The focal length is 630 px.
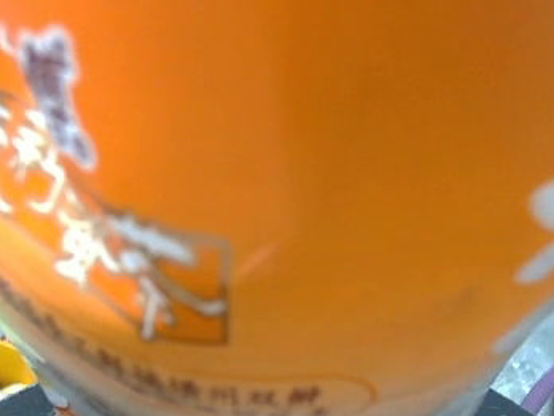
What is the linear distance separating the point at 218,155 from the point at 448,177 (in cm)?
1.6

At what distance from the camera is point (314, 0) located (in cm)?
3.8

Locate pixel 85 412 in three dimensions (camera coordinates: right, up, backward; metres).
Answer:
(-0.020, -0.022, -0.065)

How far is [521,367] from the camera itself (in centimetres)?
61.3

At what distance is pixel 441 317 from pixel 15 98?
36mm

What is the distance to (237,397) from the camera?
5.3 cm

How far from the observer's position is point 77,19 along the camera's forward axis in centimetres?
4.0

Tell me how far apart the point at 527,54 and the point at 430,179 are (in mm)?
10

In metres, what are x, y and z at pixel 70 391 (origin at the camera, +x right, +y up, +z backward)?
(-0.021, -0.019, -0.063)

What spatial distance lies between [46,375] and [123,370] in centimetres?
1.5

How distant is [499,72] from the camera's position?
0.042 meters

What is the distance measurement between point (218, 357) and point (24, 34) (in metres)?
0.027

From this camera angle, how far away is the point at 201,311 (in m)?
0.048

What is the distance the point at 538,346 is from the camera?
63.2 centimetres

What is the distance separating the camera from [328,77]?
0.040m

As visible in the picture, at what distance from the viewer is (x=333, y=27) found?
0.039 meters

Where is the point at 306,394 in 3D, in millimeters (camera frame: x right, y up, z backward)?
(3, -16, -53)
